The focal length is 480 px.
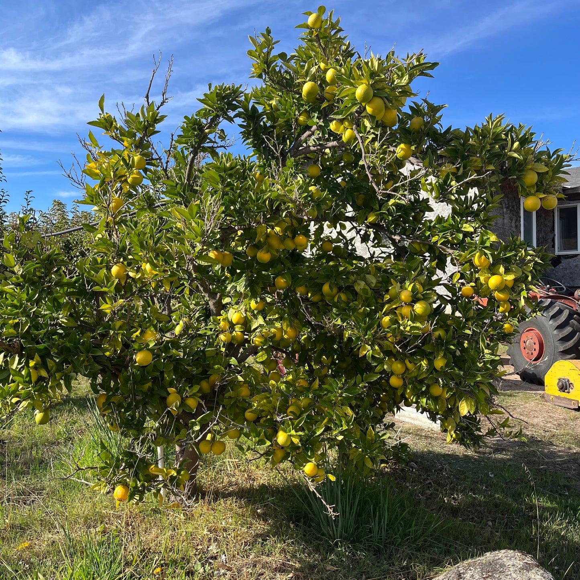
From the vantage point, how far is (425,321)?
242cm

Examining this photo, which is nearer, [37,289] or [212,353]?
[37,289]

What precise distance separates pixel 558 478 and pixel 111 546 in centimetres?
385

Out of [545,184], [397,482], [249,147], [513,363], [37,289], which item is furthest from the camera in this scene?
[513,363]

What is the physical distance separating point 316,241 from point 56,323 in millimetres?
1490

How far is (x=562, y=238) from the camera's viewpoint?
12.1 metres

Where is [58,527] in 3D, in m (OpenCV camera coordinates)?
(-1.48, 1.52, 3.05)

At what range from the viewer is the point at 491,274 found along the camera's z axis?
2459 mm

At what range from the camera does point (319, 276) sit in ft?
8.50

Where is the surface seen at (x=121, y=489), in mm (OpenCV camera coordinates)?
(-864, 1022, 2447)

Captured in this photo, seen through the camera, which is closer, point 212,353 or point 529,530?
point 212,353

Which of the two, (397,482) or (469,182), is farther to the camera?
(397,482)

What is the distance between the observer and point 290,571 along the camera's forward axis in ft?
9.01

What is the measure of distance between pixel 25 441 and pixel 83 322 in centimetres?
314

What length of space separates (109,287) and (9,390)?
66 centimetres

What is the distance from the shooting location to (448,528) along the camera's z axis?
3.28m

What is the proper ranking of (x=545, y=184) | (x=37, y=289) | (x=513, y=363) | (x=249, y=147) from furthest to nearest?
(x=513, y=363) > (x=249, y=147) > (x=545, y=184) > (x=37, y=289)

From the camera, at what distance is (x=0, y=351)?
2.16 m

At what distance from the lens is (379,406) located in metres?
3.27

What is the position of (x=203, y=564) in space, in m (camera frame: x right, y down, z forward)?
(-0.51, 1.61, 2.81)

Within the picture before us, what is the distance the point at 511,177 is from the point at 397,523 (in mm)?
2240

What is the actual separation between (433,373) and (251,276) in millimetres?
1069

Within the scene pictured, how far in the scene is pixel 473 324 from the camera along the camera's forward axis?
2590 mm
